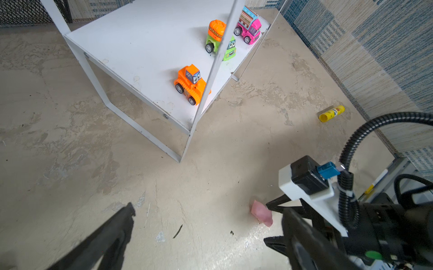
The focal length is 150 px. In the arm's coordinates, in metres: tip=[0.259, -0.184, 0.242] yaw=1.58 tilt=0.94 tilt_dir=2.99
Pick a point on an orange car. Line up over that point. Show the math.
Orange car: pixel (190, 85)
Spot straight below the gripper: (181, 212)
Gap right in the picture ≈ -0.010 m, after correcting for the viewing angle (in raw pixels, the point is right of the landing spot)
Gap up in the picture ≈ 0.131 m
Picture right, in the arm's axes = (cos(yaw), sin(yaw)) = (cos(1.58), sin(1.58)) = (-0.009, 1.000)
Picture up, in the arm's axes = (-sin(yaw), cos(yaw)) = (-1.000, -0.009)
Move = gap right · picture right + gap up · picture up = -0.010 · (-0.009, 1.000) + 0.131 · (-1.000, -0.009) = (-0.131, -0.011) m
Target = tip + move = (0.259, -0.184) + (-0.131, -0.011) = (0.128, -0.195) m
Length of the move = √((-0.131)² + (-0.011)²) = 0.131 m
Lined up before the move (within 0.02 m)? 0.131 ≥ 0.02, so no
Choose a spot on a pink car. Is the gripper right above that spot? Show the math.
Pink car: pixel (249, 26)
Spot straight below the gripper: (181, 212)
Gap right in the picture ≈ 0.082 m
Gap up in the picture ≈ 0.261 m
Picture right, in the arm's axes = (cos(yaw), sin(yaw)) = (cos(1.58), sin(1.58)) = (-0.009, 1.000)
Picture up, in the arm's axes = (-sin(yaw), cos(yaw)) = (-1.000, -0.009)
Move = gap right · picture right + gap up · picture up = 0.082 · (-0.009, 1.000) + 0.261 · (-1.000, -0.009) = (-0.262, 0.080) m
Target = tip + move = (0.259, -0.184) + (-0.262, 0.080) = (-0.003, -0.104) m
Length of the move = √((-0.262)² + 0.080²) = 0.274 m
Lined up (within 0.02 m)? 0.274 ≥ 0.02, so no
